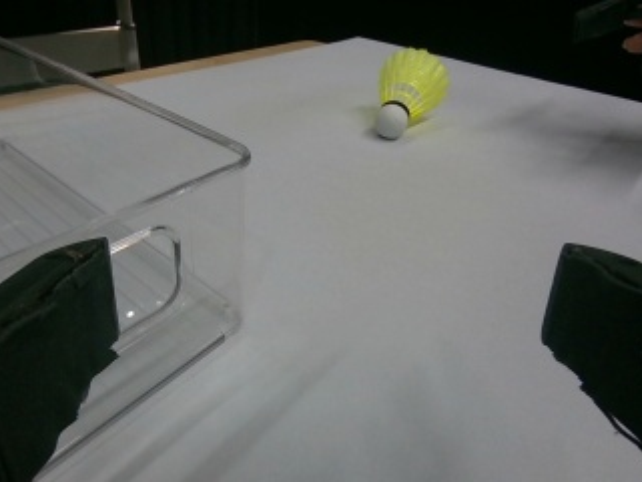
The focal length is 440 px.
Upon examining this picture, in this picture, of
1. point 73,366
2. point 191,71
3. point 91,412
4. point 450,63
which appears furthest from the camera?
point 450,63

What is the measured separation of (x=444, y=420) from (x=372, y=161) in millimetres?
213

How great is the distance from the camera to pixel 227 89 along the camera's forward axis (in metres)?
0.431

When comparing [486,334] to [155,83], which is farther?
[155,83]

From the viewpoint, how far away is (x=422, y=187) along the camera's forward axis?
0.310 meters

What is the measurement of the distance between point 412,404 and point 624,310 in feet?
0.346

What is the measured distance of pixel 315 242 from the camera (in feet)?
0.795

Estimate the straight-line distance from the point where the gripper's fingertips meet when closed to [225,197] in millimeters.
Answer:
46

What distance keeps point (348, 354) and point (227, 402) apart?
0.175 ft

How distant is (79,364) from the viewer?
0.073 meters

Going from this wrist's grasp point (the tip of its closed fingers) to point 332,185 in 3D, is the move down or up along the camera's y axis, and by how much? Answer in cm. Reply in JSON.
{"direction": "up", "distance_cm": 4.5}

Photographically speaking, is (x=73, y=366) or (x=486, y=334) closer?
(x=73, y=366)

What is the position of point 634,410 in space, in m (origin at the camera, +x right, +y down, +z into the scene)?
(0.051, 0.028, 0.075)

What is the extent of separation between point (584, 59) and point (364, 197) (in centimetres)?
50.2

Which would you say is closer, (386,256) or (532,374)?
(532,374)

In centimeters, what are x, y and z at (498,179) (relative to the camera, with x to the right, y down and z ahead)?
(13.1, -4.5, 33.3)

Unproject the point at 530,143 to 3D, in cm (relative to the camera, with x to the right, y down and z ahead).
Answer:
(18.5, -8.6, 39.9)

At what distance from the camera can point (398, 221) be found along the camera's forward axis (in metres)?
0.269

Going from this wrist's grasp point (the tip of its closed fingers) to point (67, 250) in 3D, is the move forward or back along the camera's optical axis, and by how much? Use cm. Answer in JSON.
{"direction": "back", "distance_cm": 3.6}

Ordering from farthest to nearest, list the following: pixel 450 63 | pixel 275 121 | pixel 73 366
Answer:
pixel 450 63
pixel 275 121
pixel 73 366

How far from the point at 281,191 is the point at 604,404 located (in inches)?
8.81

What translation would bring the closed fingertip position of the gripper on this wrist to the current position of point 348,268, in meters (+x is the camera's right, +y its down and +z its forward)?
(0.012, 0.006, 0.114)

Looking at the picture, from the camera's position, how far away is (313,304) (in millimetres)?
204

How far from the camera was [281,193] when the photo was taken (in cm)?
28.1

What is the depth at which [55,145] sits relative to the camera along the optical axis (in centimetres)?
24.7

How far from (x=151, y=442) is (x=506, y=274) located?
0.191 m

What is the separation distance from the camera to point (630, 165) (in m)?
0.380
